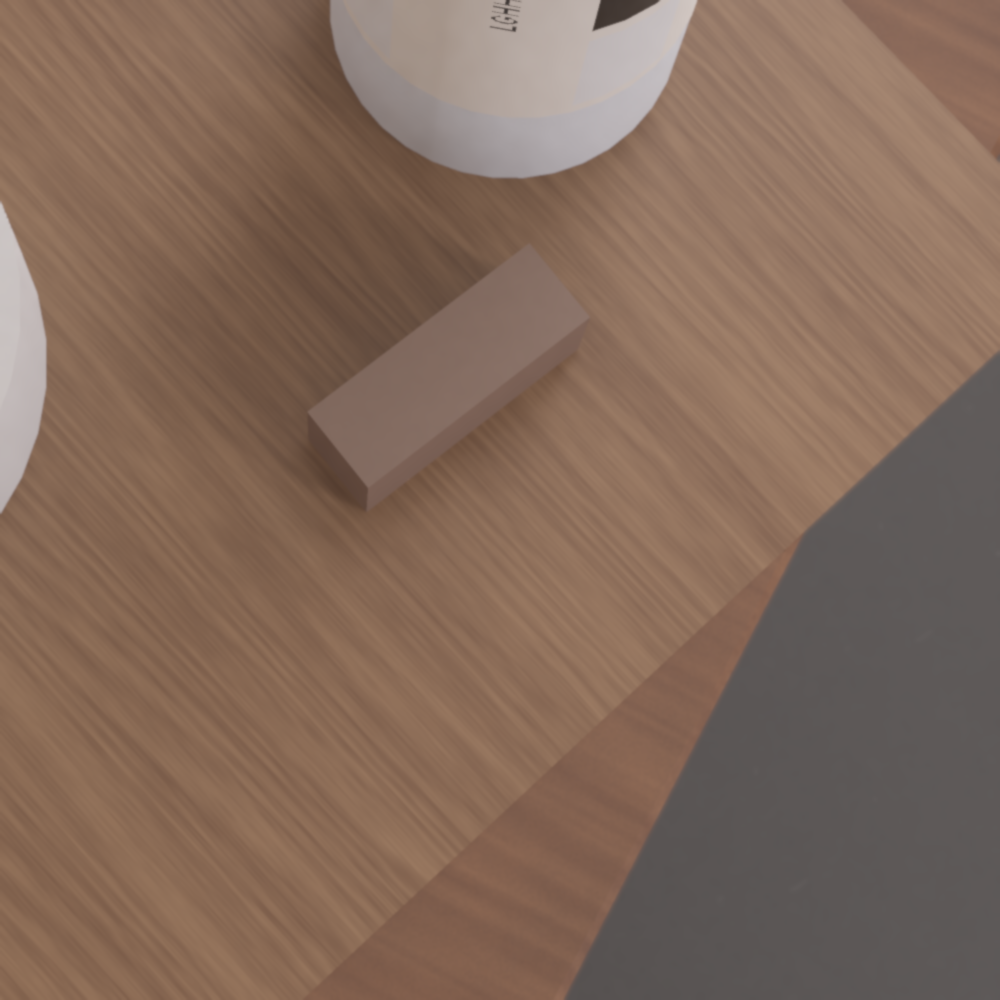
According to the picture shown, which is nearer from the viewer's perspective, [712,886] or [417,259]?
[417,259]

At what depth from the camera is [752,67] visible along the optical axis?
23.07 inches

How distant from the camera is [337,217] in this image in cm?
57.4

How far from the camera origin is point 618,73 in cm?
52.7

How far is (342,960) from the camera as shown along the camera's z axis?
546mm

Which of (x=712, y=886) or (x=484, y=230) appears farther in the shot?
(x=712, y=886)

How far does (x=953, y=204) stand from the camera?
0.583 meters

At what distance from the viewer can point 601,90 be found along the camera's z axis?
53.3 cm

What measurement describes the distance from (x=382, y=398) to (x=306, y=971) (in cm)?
11.6

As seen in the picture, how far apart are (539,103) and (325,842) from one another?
0.154 metres

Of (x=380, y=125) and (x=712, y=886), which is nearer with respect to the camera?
(x=380, y=125)

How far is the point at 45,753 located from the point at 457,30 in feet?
0.555

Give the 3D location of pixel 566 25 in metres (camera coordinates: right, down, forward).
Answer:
(0.012, -0.086, 0.489)

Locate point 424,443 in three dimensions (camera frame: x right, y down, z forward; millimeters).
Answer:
(-15, -11, 539)

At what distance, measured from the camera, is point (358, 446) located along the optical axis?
53.8cm

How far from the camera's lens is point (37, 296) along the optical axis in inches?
22.28

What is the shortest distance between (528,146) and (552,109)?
0.023m

